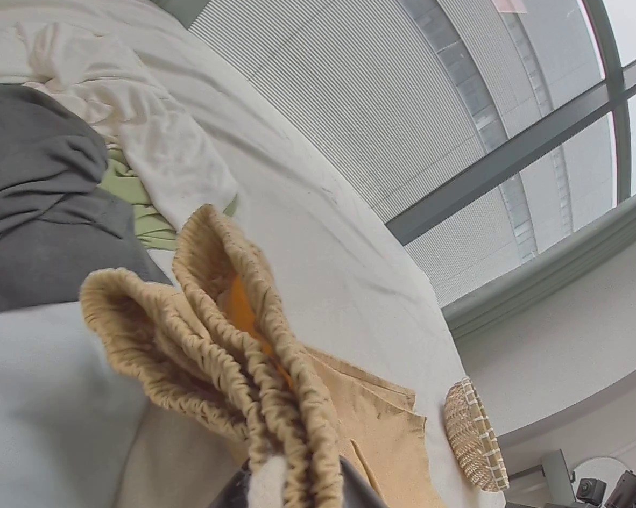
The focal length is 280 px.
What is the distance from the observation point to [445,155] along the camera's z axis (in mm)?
1318

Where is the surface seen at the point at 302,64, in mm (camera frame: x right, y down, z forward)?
(-47, -744, 1013)

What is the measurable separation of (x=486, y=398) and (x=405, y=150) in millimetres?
1683

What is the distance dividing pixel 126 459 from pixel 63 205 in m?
0.15

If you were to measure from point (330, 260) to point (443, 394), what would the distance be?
17.93 inches

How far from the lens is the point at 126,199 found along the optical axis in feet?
0.63

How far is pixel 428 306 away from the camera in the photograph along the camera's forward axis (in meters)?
1.09

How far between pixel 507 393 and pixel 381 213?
1.49 meters

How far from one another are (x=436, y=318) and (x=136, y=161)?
1.18m

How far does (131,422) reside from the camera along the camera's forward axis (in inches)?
4.41

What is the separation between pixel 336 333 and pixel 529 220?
1.73 meters

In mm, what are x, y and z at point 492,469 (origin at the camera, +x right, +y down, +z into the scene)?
(343, 381, 379)

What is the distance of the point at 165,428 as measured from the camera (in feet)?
0.43

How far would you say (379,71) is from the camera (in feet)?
3.48

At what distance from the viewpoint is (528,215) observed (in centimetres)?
147.6

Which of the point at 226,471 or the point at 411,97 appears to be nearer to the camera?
the point at 226,471

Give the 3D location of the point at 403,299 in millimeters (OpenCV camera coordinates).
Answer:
(244, 122, 770)

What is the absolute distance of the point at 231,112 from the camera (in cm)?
53.6

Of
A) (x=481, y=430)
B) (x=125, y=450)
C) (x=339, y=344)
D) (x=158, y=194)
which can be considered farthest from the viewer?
(x=481, y=430)

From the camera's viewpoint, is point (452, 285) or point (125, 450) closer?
point (125, 450)

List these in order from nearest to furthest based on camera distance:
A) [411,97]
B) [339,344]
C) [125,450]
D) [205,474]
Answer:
[125,450] < [205,474] < [339,344] < [411,97]

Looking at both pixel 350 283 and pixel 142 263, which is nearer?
pixel 142 263

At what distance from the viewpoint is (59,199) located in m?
0.12
